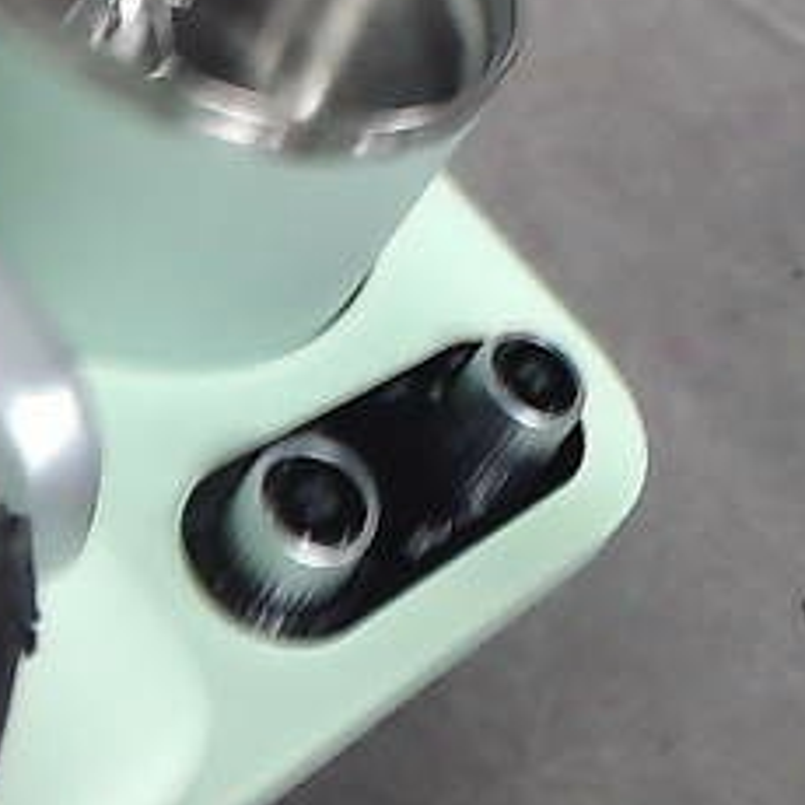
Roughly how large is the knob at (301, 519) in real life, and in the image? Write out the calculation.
Real span ≈ 3.9 cm
Edge pixels: (241, 580), (362, 459)
Span in pixels = √((362 - 241)² + (580 - 459)²) = 171 px
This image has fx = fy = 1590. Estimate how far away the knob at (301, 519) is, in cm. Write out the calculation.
Depth = focal length · real span / span in pixels = 1590 · 3.9 / 171 = 36.3 cm
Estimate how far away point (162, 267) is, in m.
0.374
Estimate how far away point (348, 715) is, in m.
0.359
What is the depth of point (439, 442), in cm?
41.8
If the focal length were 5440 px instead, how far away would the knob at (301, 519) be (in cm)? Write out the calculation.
Depth = focal length · real span / span in pixels = 5440 · 3.9 / 171 = 124.1 cm
